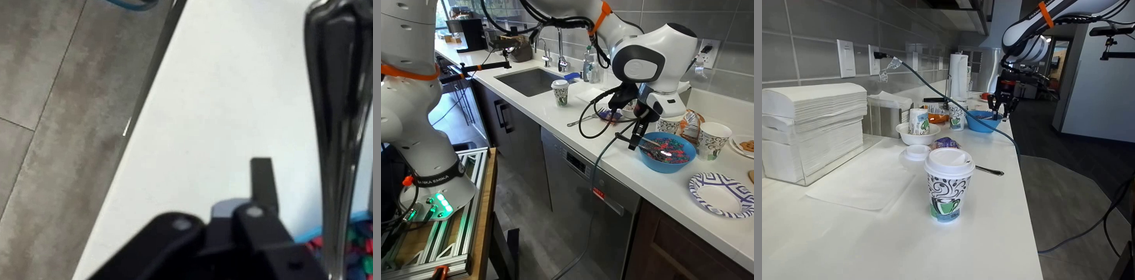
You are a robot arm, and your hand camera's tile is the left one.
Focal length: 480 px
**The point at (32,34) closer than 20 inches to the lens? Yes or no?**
No

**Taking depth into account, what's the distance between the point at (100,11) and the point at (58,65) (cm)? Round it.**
15 centimeters

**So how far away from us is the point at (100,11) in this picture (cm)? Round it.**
106 centimeters

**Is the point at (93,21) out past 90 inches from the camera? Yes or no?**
No

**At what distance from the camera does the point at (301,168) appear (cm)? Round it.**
23 centimeters

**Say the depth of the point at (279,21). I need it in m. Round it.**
0.22 meters

